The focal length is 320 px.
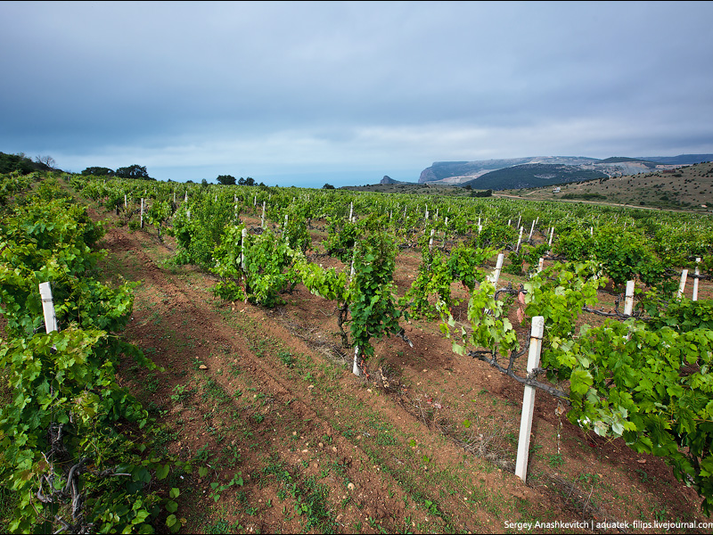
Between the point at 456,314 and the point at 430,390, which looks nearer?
the point at 430,390

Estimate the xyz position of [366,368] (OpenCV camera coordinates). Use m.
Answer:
(0.16, 1.75, 5.59)

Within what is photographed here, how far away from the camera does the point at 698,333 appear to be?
318 centimetres

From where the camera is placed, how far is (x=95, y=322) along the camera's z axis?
12.4 ft

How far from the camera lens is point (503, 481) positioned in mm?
3613

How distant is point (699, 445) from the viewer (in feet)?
8.79

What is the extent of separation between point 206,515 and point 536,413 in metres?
4.56

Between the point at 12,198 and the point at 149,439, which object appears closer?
the point at 149,439

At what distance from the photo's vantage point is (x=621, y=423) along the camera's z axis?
289 cm

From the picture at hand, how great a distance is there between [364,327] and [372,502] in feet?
7.74

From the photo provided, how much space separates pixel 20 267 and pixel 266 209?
21393 millimetres

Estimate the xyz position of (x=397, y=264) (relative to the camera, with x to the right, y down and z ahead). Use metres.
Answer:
(1.70, -0.13, 13.60)

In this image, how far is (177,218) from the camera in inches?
398

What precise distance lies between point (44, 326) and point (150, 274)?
6323 millimetres

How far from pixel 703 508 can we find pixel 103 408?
17.1 ft

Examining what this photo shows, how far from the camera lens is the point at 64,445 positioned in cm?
307

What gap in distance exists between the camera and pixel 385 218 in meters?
13.7

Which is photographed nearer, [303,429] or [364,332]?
[303,429]

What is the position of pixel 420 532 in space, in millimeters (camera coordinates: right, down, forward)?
(581, 2456, 3007)

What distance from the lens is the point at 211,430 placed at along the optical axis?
395cm

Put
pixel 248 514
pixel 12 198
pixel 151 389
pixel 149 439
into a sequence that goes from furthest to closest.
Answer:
pixel 12 198 → pixel 151 389 → pixel 149 439 → pixel 248 514

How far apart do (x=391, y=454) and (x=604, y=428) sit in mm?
2161

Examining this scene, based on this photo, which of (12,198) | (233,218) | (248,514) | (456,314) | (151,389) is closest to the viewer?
(248,514)
